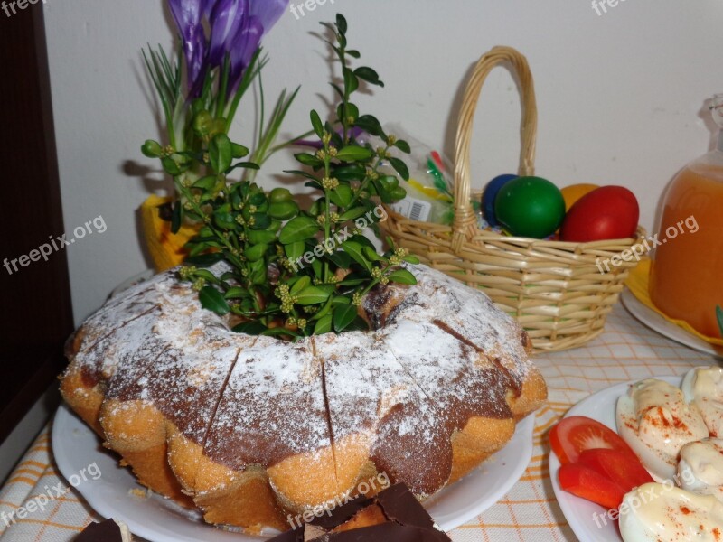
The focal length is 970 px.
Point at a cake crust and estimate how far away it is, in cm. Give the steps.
Pixel: (299, 396)
Opposite edges: (71, 406), (545, 388)
Size in pixels = √((545 − 71)² + (406 − 388)²) = 474 px
Physical size ≈ 24.5 cm
Distance from the camera = focal length × physical size ÷ size in pixels = 970 × 24.5 ÷ 474 = 50.1 cm
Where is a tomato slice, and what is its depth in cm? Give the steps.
Pixel: (583, 438)
Opposite edges: (549, 436), (624, 441)
Size in pixels = √((624 − 549)² + (441 − 436)²) = 75 px
Physical size ≈ 4.3 cm
Distance from the camera = focal length × physical size ÷ size in pixels = 970 × 4.3 ÷ 75 = 55.6 cm
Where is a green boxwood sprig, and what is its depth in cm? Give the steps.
Pixel: (287, 227)
Opposite edges: (228, 316), (382, 83)
Size in pixels = √((382 − 228)² + (316 − 83)²) = 279 px
Physical size ≈ 16.0 cm
Distance from the camera = focal length × physical size ÷ size in pixels = 970 × 16.0 ÷ 279 = 55.6 cm
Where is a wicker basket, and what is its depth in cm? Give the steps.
Pixel: (511, 261)
Opposite edges: (465, 90), (574, 345)
Size in pixels = √((574 − 465)² + (345 − 90)²) = 277 px
Physical size ≈ 19.3 cm
Distance from the camera = focal length × physical size ÷ size in pixels = 970 × 19.3 ÷ 277 = 67.6 cm
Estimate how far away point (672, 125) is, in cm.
81.9
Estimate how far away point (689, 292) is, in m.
0.732
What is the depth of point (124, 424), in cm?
49.6
